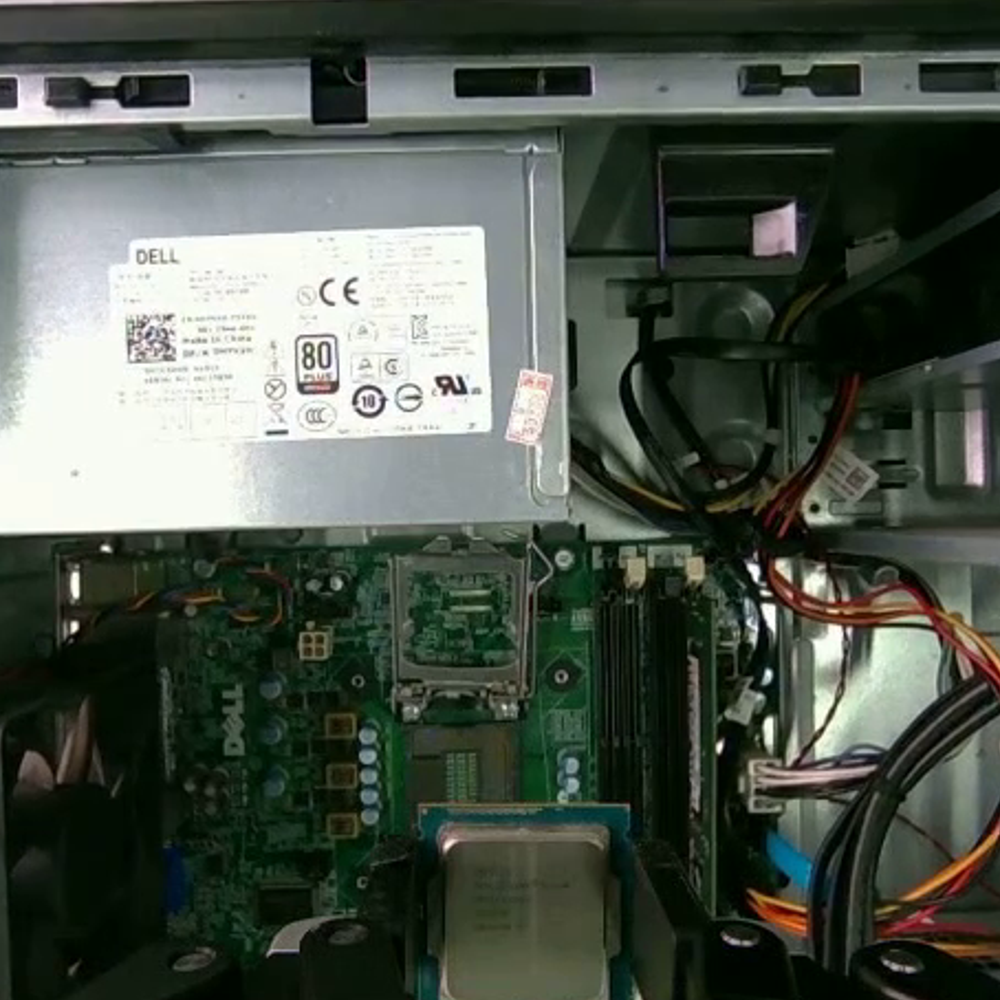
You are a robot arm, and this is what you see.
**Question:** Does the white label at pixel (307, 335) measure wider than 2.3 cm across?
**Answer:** Yes.

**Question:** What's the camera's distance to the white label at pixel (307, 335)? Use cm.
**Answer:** 17.9

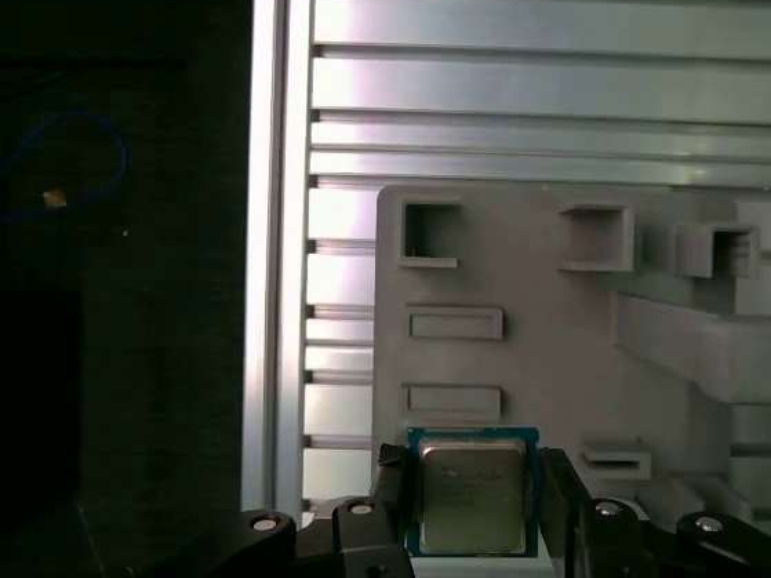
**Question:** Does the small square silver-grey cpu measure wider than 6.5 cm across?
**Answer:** No.

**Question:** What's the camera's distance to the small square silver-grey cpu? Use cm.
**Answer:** 15.1

